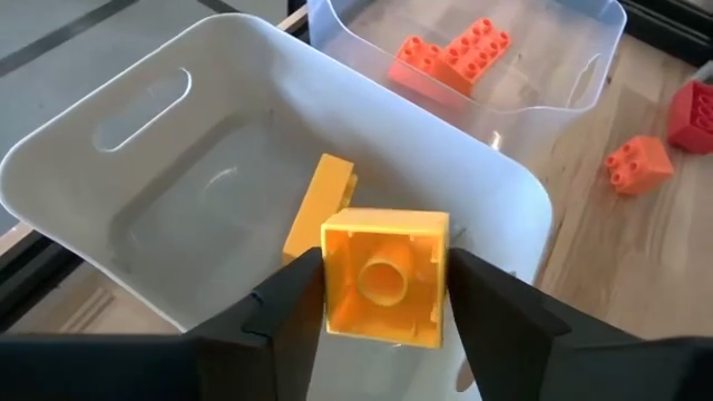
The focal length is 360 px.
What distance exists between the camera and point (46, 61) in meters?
1.277

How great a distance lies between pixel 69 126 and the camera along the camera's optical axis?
0.486 ft

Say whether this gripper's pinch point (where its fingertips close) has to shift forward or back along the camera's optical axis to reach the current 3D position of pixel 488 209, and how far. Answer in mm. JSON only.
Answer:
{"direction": "forward", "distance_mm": 79}

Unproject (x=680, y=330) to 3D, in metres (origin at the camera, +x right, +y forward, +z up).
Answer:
(0.204, 0.227, -0.080)

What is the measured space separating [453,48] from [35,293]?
29.0cm

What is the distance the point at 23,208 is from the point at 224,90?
4.62 inches

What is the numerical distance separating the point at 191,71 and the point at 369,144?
0.339 ft

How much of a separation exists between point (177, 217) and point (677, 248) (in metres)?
0.339

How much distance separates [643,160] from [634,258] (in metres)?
0.070

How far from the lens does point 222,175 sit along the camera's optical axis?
0.746 ft

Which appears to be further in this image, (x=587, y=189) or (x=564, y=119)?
(x=587, y=189)

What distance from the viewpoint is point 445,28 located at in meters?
0.330

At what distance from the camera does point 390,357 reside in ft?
0.627

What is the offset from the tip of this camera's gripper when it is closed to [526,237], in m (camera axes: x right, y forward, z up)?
(0.064, 0.049, 0.004)

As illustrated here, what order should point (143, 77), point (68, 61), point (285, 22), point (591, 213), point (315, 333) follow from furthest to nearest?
point (68, 61)
point (285, 22)
point (591, 213)
point (143, 77)
point (315, 333)

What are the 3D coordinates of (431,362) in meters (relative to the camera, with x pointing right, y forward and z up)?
(0.039, 0.194, -0.086)

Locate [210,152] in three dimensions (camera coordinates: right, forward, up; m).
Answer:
(-0.096, 0.232, 0.033)

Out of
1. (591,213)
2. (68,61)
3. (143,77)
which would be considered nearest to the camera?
(143,77)

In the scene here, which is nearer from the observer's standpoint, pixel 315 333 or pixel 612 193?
pixel 315 333

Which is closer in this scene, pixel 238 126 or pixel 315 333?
pixel 315 333

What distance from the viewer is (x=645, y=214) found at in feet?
0.876

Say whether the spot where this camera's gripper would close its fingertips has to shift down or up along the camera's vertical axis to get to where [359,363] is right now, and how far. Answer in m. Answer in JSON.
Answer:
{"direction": "down", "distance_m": 0.065}

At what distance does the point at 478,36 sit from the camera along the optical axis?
0.265 metres

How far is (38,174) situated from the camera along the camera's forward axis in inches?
5.51

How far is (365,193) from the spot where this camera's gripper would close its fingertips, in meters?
0.127

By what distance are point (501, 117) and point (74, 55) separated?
165.5cm

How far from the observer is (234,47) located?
7.80 inches
